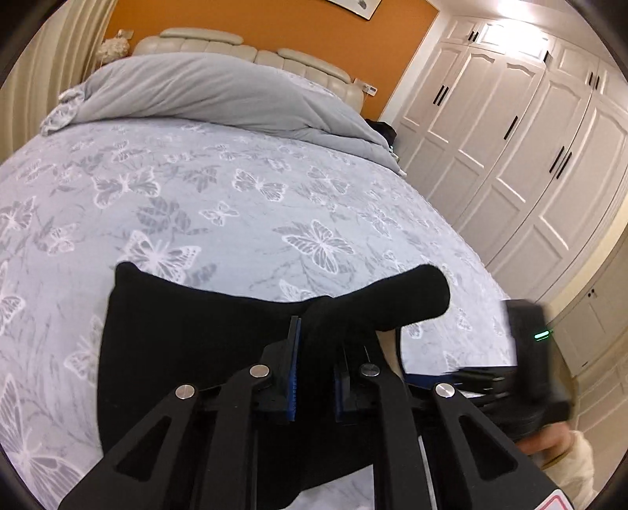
**Is point (x=484, y=250) nearer to the point the photo was taken from than point (x=437, y=345)? Answer yes or no.**
No

**How far does point (x=380, y=77) lie from the point of view of this shot?**
1720 millimeters

**what depth is point (x=424, y=78) at**
1685 millimeters

**For this image, is the camera closer to point (x=217, y=183) or not, when compared with point (x=159, y=390)? Answer yes or no.**
No

**Distance of point (x=190, y=374) from the lens?**
166 millimeters

**How far apart, point to point, are point (x=190, y=374) and point (x=159, y=390)?**
31 millimeters

